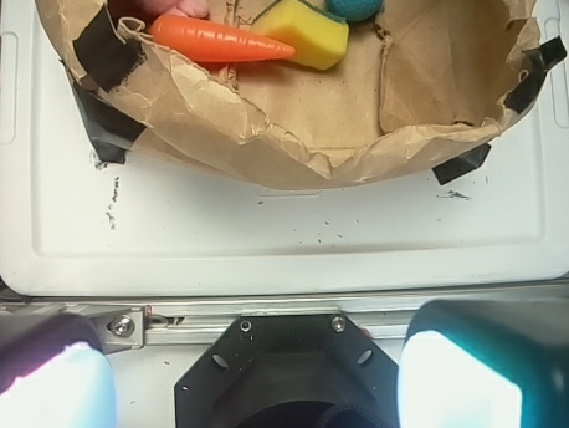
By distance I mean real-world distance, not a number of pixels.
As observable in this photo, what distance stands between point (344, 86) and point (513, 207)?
5.72 inches

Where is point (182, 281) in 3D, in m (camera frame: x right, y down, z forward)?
(-0.068, 0.046, 0.273)

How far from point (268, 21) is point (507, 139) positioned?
187mm

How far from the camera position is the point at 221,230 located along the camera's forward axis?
0.907ft

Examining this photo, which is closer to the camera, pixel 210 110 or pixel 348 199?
pixel 210 110

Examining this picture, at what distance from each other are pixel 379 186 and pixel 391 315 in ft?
0.288

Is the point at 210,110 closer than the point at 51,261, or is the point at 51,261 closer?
the point at 210,110

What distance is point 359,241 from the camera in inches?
11.23

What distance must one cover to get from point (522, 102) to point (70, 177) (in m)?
0.267

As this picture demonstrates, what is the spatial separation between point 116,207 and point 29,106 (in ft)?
0.318

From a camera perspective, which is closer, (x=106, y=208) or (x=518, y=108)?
(x=518, y=108)

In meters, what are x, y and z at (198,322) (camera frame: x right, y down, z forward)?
(-0.057, 0.073, 0.274)

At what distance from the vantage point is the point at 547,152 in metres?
0.301

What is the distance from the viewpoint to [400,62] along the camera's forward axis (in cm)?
29.1

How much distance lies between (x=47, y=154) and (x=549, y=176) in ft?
1.167

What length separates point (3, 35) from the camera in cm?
26.5

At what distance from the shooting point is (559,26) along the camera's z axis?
0.307 m

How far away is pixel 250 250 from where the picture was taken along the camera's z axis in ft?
0.912

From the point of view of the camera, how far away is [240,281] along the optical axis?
276 millimetres

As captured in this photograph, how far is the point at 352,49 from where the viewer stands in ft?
0.961

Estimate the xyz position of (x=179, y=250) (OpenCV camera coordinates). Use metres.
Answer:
(-0.070, 0.025, 0.273)
